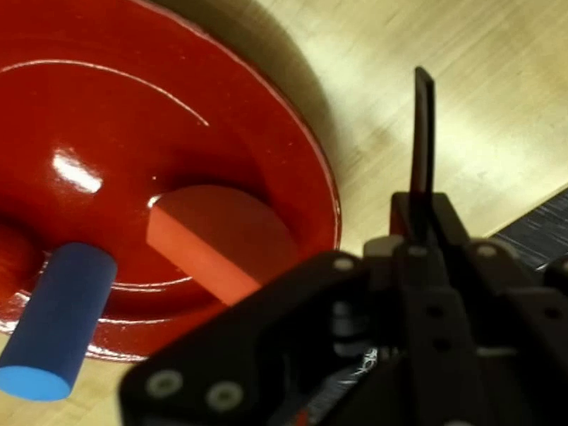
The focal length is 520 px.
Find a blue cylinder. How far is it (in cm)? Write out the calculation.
Pixel: (61, 314)
Edge pixels: (24, 307), (91, 340)
Span in the image = sqrt((91 - 24)^2 + (340 - 307)^2) = 75 px
Real span: about 3.9 cm
Depth = focal length * real span / span in the image = 520 * 3.9 / 75 = 27.0 cm
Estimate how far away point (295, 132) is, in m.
0.233
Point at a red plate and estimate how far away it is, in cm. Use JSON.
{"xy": [83, 109], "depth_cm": 24.9}
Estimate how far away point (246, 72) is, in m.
0.216
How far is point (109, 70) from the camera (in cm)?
23.2
